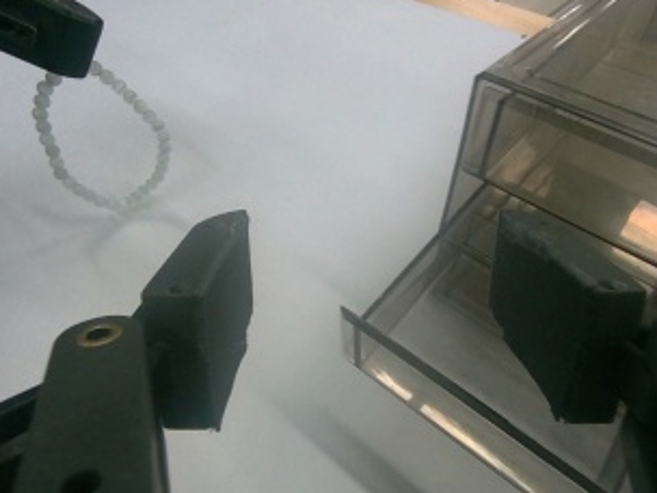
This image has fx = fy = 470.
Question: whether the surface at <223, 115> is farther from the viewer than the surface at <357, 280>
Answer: yes

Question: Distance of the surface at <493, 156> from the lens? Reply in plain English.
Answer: It's roughly 5.7 inches from the lens.

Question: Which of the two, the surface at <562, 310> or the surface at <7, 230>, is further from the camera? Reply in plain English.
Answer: It's the surface at <7, 230>.

